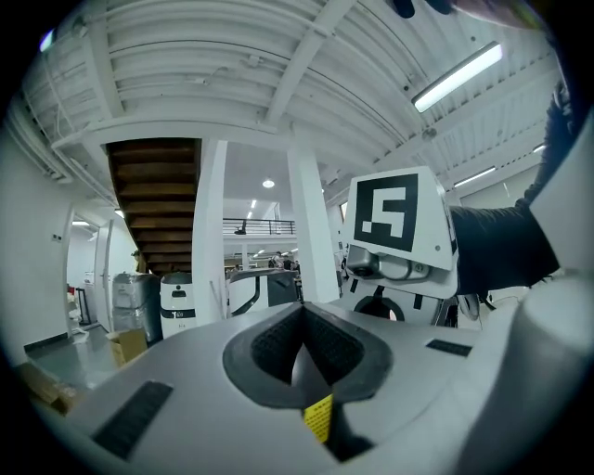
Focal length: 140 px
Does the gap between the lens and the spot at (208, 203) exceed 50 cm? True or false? True
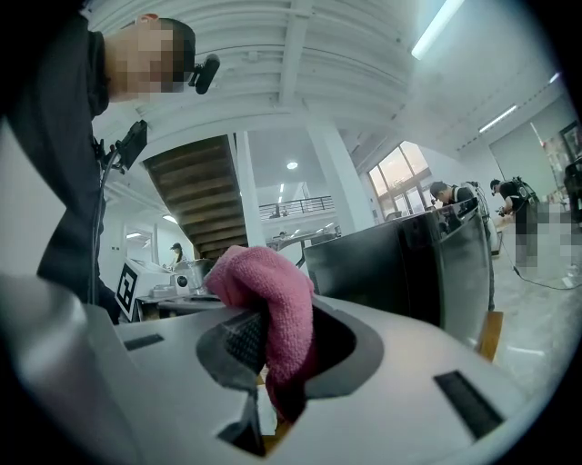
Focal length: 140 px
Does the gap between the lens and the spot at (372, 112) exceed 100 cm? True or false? True
